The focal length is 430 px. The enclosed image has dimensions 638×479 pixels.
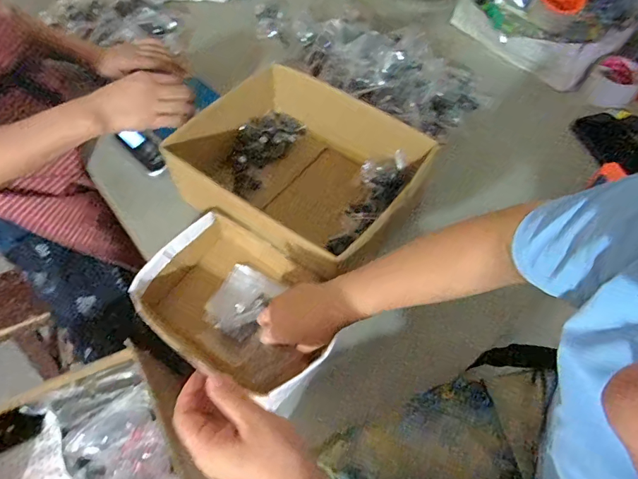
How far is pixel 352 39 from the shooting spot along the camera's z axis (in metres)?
0.839

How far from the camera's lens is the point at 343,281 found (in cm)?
48.8

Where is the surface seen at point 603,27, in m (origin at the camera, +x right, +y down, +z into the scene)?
(0.533, -0.395, 0.808)

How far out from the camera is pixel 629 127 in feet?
2.668

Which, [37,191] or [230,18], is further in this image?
[230,18]

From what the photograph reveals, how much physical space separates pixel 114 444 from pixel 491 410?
54.9 centimetres

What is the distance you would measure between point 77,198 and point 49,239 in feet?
0.278

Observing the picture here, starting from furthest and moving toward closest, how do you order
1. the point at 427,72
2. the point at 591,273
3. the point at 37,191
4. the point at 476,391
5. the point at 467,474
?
the point at 427,72, the point at 37,191, the point at 476,391, the point at 467,474, the point at 591,273

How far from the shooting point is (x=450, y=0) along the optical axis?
3.397ft

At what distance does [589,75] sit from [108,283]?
1.031 meters

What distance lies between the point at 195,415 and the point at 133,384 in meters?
0.429

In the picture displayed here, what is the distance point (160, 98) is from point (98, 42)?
40.2cm

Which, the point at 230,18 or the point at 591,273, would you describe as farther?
the point at 230,18

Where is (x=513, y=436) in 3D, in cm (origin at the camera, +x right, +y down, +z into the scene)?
(20.6, 20.8, 45.7)

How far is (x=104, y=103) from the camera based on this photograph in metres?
0.612

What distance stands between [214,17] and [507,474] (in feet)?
3.643

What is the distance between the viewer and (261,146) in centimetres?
74.6

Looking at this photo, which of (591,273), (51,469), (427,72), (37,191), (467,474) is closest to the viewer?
(591,273)

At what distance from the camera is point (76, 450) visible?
0.650 meters

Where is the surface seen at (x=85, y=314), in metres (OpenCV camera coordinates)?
(-0.460, 0.147, 0.852)

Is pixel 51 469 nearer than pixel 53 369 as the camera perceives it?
Yes

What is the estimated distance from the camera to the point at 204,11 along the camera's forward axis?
106.3cm

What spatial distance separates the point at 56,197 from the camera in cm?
75.0
